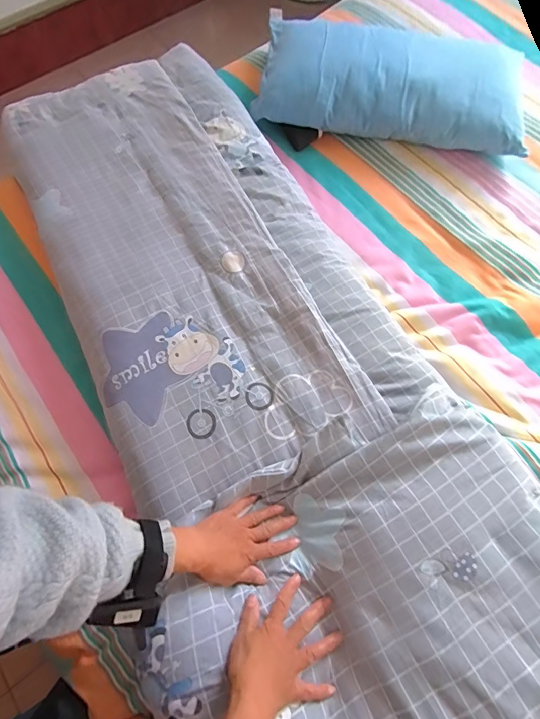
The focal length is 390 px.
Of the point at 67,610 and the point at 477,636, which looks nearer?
the point at 67,610

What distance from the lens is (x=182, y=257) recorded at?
707 mm

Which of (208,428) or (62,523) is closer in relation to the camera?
(62,523)

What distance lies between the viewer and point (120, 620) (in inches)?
15.09

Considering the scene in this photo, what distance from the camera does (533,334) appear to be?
0.748 m

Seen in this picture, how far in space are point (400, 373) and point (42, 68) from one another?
7.092 ft

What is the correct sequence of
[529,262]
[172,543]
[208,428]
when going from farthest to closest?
[529,262] → [208,428] → [172,543]

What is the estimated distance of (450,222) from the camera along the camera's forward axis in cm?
85.0

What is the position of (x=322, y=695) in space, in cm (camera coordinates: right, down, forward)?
(5.9, 37.4, 44.0)

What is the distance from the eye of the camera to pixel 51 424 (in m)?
0.695

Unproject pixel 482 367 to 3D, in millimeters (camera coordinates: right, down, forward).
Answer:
(387, 14, 714)

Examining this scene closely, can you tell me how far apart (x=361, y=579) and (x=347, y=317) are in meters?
0.383

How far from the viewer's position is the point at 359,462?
0.522 metres

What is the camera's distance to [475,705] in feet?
1.302

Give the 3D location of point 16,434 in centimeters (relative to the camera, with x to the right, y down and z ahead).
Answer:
(-43.8, 13.0, 68.1)

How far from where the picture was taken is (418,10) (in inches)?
45.24

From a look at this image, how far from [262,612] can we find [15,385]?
0.577 metres

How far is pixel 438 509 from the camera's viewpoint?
47.8cm

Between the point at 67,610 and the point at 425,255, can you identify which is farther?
the point at 425,255

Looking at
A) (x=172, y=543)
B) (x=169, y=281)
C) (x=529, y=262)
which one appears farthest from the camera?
(x=529, y=262)

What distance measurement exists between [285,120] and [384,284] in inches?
18.23

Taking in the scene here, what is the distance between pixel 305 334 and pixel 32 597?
45.6 cm

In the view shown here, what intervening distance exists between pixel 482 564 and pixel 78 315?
2.227 ft
